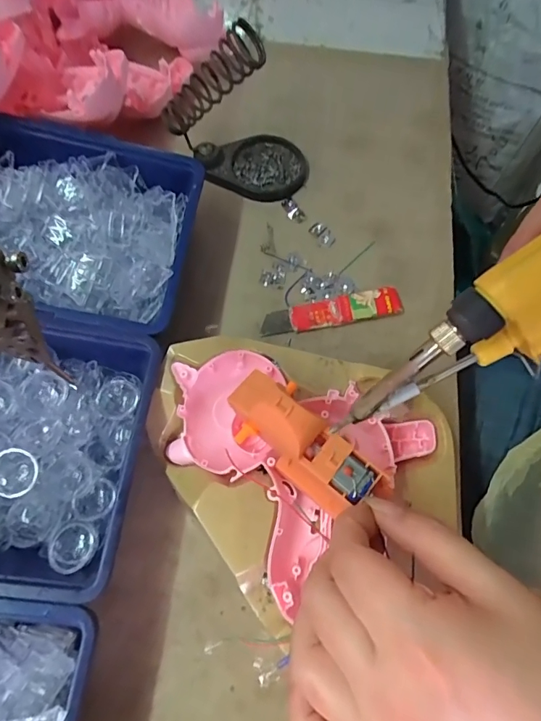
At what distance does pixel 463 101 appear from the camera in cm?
71.3

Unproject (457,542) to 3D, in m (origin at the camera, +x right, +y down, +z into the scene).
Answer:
(0.073, 0.071, 0.170)

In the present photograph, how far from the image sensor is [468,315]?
159 millimetres

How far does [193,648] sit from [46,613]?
9.0 cm

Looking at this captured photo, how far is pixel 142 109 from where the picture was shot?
1.193ft

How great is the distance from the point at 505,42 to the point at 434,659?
2.557 ft

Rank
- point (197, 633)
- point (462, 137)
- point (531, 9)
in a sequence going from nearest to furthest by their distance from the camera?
1. point (197, 633)
2. point (531, 9)
3. point (462, 137)

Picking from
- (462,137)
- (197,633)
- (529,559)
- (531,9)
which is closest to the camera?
(197,633)

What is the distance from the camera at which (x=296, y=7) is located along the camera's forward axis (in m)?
0.478

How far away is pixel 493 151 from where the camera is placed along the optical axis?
0.752 metres

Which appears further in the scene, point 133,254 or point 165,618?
point 133,254

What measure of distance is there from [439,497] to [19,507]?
0.774 feet

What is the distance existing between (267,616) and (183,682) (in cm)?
7.3

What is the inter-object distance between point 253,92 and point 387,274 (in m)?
0.194

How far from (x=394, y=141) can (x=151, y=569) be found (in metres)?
0.400

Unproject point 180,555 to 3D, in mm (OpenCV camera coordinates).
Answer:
(-56, 121, 269)

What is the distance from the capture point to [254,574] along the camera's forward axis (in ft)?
0.740

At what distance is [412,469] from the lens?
25.9cm

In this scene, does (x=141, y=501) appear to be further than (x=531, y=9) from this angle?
No

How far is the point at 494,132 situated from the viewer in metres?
0.725

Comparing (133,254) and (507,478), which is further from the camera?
(507,478)

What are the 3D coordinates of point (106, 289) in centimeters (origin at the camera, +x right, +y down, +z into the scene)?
(-10.9, -4.8, 29.0)

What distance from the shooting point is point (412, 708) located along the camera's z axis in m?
0.139
